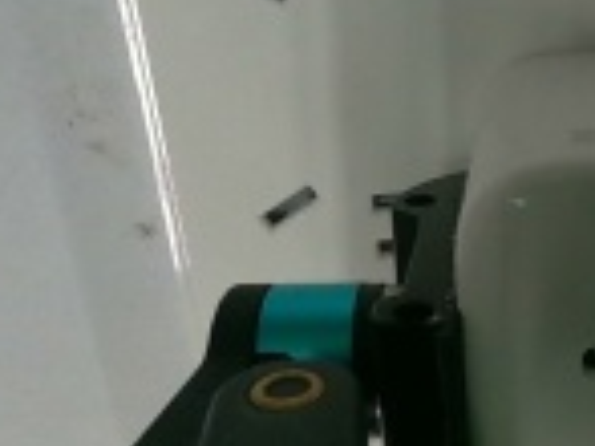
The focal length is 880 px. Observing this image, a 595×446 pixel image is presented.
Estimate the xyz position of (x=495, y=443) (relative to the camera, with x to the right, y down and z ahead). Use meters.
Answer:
(0.018, 0.020, 0.079)

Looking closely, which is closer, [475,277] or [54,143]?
[475,277]

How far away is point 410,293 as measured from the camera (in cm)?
8.3

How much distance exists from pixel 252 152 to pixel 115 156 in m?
0.039

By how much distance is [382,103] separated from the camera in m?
0.110

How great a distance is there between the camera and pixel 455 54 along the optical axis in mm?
107

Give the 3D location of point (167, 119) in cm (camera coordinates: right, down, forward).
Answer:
(-1.5, -1.2, 11.4)

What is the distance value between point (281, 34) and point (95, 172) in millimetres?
51

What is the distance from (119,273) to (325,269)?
0.155ft

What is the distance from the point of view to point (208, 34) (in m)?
0.110

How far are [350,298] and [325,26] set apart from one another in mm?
36

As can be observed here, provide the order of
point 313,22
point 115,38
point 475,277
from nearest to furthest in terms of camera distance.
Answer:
point 475,277 → point 313,22 → point 115,38

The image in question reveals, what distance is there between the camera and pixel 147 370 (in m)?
0.161

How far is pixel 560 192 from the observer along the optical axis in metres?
0.070

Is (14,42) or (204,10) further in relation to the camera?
(14,42)

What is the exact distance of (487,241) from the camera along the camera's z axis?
0.240 feet

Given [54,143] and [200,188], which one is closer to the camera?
[200,188]

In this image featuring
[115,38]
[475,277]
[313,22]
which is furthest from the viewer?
[115,38]

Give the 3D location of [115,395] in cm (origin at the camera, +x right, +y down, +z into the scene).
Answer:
(-3.0, 3.0, 16.3)

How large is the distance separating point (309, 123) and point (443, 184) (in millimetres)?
18

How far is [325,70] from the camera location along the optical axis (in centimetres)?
11.0

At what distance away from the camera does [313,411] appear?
0.072 m
